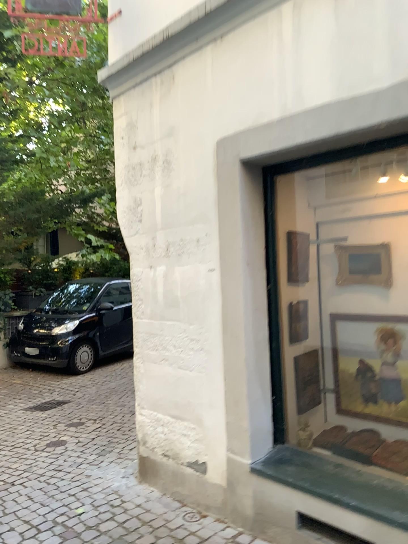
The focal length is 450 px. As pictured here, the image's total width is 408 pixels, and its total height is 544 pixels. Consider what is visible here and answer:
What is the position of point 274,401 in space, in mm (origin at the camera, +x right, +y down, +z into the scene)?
(406, 774, 2594)

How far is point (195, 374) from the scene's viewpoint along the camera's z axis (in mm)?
2730

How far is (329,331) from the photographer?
2.83 meters

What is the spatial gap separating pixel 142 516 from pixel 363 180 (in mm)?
2399

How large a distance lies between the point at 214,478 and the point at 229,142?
190 cm

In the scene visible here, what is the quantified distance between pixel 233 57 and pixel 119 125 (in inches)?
44.8

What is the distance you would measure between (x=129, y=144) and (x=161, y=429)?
197cm

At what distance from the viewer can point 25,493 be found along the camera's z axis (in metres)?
3.11

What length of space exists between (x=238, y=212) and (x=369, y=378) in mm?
1172

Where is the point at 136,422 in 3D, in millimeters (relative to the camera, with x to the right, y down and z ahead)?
(-478, 1118, 3238)

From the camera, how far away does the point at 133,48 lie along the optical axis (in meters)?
3.00

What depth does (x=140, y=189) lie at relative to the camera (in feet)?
10.3

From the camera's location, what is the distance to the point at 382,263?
2676mm

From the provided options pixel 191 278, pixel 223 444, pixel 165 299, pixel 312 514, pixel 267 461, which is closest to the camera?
pixel 312 514

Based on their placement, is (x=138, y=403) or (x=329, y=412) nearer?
(x=329, y=412)

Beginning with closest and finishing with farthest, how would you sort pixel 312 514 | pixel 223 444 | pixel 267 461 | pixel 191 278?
pixel 312 514 → pixel 267 461 → pixel 223 444 → pixel 191 278

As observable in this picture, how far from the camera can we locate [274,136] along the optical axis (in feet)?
7.46

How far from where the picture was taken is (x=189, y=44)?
8.93ft

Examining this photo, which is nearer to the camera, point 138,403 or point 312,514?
point 312,514

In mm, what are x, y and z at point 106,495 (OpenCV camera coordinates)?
(-638, 1509, 2992)

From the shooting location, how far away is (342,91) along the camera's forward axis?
1.99 m

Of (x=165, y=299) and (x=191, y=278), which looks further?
(x=165, y=299)

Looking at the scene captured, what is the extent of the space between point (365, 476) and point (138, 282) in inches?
69.8
